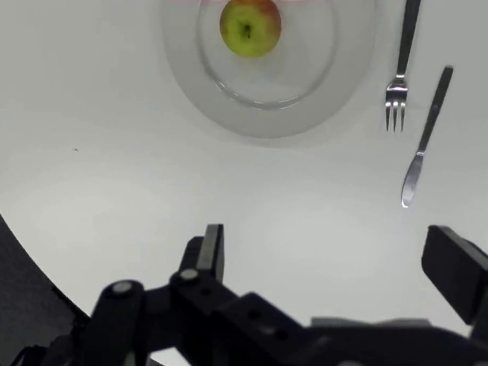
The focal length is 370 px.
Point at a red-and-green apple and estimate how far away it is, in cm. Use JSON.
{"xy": [251, 17], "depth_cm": 38.3}
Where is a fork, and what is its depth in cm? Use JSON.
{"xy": [396, 90], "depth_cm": 45.7}
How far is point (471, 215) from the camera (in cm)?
53.4
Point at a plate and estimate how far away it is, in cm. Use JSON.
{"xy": [268, 95], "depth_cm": 48.9}
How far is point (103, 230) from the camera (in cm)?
70.8
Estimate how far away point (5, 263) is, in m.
1.97
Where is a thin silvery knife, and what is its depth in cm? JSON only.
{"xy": [416, 166], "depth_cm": 51.1}
